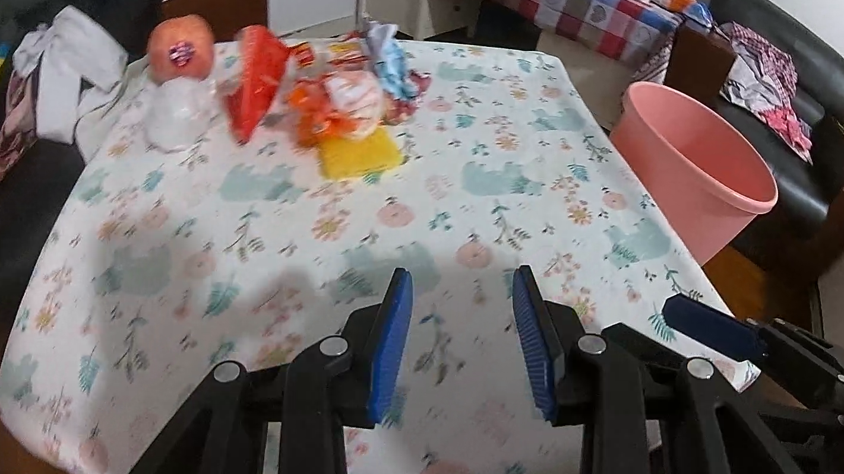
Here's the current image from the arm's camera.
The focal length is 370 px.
**Question:** Of the two ends of the x-interval covering the yellow packet at (361, 155) and the orange round fruit-like ball at (181, 48), which, right or left, is set by the yellow packet at (361, 155)?
**Answer:** right

**Question:** Were the wrist camera rolled upside down about its lens axis, would the orange round fruit-like ball at (181, 48) show up to the right or left of the blue-and-white crumpled wrapper at (391, 63)?
**Answer:** right

**Question:** If the photo were rotated 90 degrees clockwise, which would be further left: the yellow packet at (361, 155) or the blue-and-white crumpled wrapper at (391, 63)?
**Answer:** the yellow packet

